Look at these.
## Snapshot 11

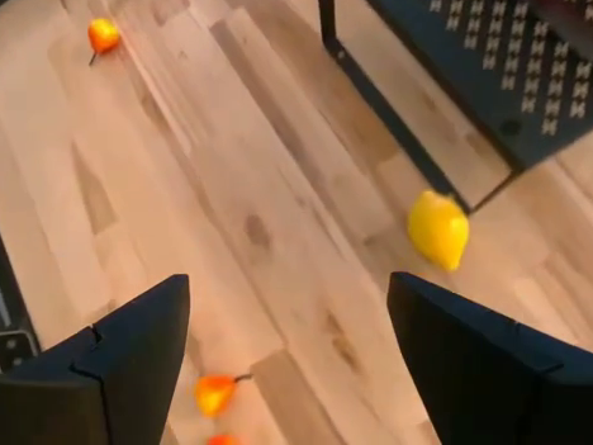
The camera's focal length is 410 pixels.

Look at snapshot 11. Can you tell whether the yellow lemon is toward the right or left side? Right.
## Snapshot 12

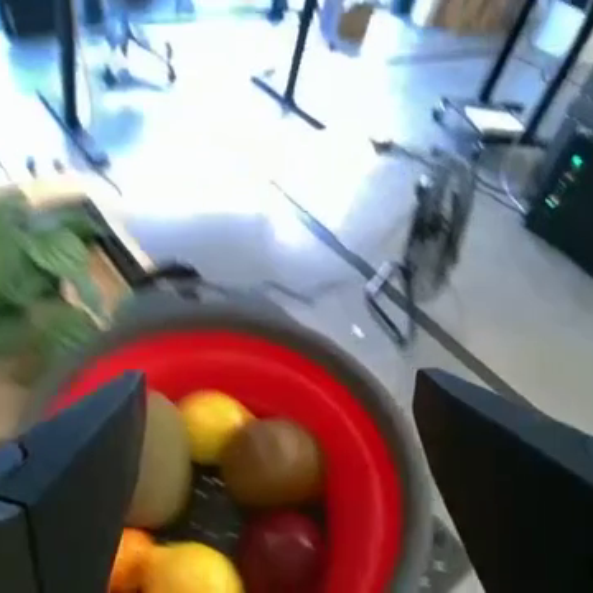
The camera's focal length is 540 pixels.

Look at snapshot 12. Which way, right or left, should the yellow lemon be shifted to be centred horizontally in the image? Right.
